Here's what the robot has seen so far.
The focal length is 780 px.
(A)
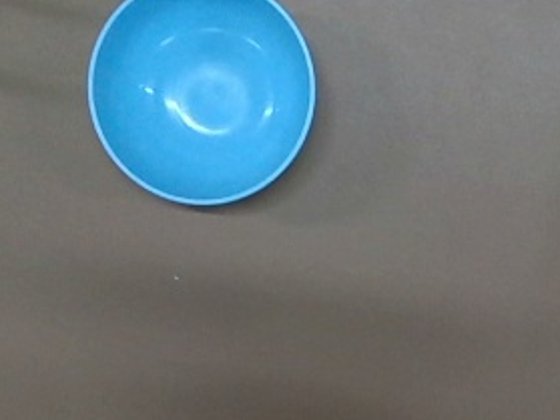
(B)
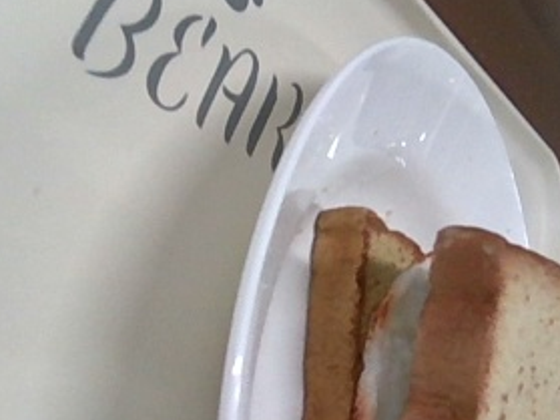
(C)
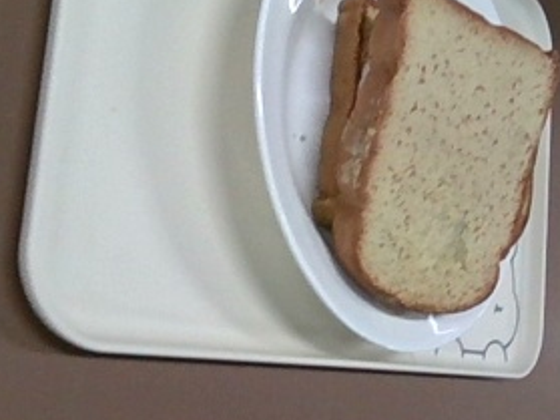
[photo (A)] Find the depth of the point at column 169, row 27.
48.6 centimeters
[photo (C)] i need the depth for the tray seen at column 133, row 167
29.9 centimeters
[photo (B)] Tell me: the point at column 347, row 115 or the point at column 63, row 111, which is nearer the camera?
The point at column 63, row 111
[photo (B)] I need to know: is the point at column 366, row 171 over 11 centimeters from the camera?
Yes
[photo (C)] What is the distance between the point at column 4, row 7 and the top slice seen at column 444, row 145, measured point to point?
19.5 centimeters
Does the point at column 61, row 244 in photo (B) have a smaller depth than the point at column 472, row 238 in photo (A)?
Yes
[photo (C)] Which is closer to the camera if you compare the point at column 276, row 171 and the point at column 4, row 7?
The point at column 4, row 7
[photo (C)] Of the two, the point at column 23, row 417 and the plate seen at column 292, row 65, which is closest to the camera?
The point at column 23, row 417
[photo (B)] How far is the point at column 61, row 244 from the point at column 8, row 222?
1.3 centimeters
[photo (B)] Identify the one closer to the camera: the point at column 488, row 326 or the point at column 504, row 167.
The point at column 488, row 326
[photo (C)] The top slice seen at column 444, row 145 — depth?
35.9 centimeters
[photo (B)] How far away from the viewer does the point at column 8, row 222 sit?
15.6 centimeters
